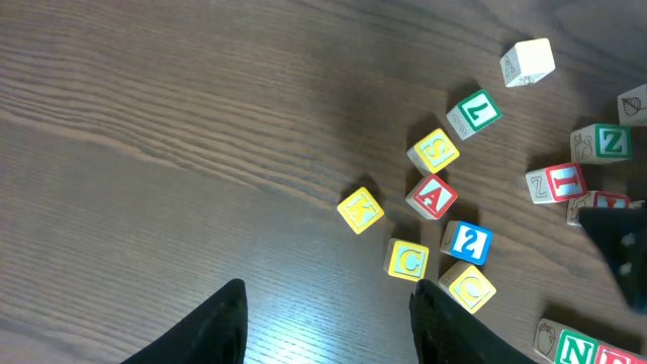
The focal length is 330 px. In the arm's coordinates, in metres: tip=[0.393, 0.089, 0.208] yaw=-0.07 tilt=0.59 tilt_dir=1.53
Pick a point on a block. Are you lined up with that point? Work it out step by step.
Block: pixel (527, 61)
Going straight down, the gripper lands at: (328, 250)
Offset right in the picture ~ 0.176 m
Offset up in the picture ~ 0.168 m
Picture right, in the arm's axes = (cos(yaw), sin(yaw)) = (cos(-0.07), sin(-0.07)) = (0.998, -0.070)
Picture up, in the arm's axes = (-sin(yaw), cos(yaw)) = (0.070, 0.998)
Move = offset right * picture right + offset up * picture up = 0.176 * (0.998, -0.070) + 0.168 * (0.070, 0.998) = (0.187, 0.155) m
Target = tip + move = (0.393, 0.089) + (0.187, 0.155) = (0.580, 0.244) m
Length of the move = sqrt(0.187**2 + 0.155**2) = 0.243 m
Lined up (within 0.02 m)? 0.243 >= 0.02, so no
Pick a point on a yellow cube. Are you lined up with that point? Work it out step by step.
Yellow cube: pixel (360, 210)
Going straight down, the gripper lands at: (328, 250)
Offset right in the picture ~ 0.027 m
Offset up in the picture ~ 0.035 m
Picture right, in the arm's axes = (cos(yaw), sin(yaw)) = (cos(-0.07), sin(-0.07)) = (0.998, -0.070)
Picture up, in the arm's axes = (-sin(yaw), cos(yaw)) = (0.070, 0.998)
Move = offset right * picture right + offset up * picture up = 0.027 * (0.998, -0.070) + 0.035 * (0.070, 0.998) = (0.029, 0.033) m
Target = tip + move = (0.393, 0.089) + (0.029, 0.033) = (0.422, 0.122) m
Length of the move = sqrt(0.029**2 + 0.033**2) = 0.044 m
Lined up (within 0.02 m)? 0.044 >= 0.02, so no
